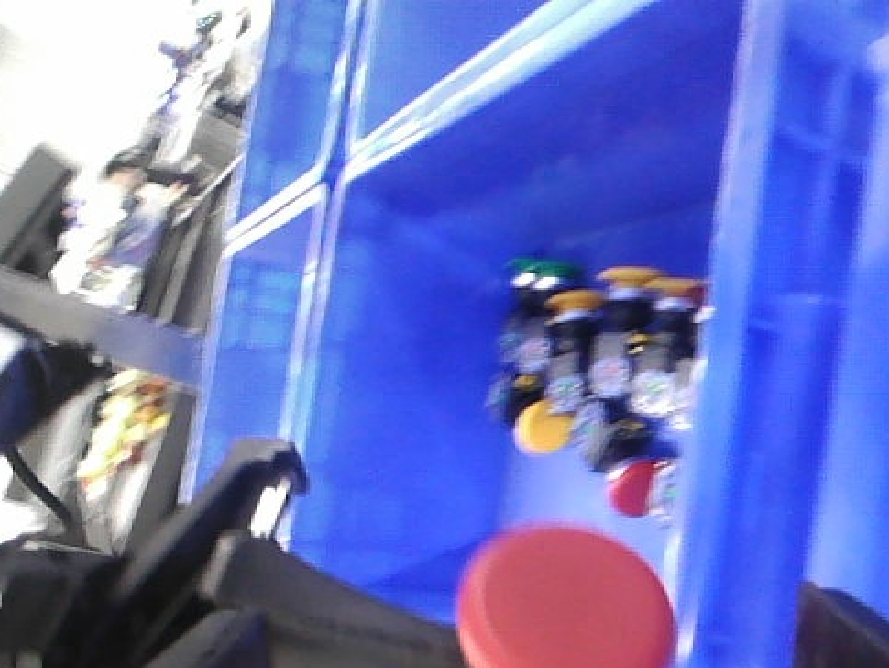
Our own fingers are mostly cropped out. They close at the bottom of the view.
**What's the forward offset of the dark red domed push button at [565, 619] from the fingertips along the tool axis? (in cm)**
The dark red domed push button at [565, 619]: 2.3 cm.

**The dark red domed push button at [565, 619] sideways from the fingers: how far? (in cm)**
Something like 0.6 cm right.

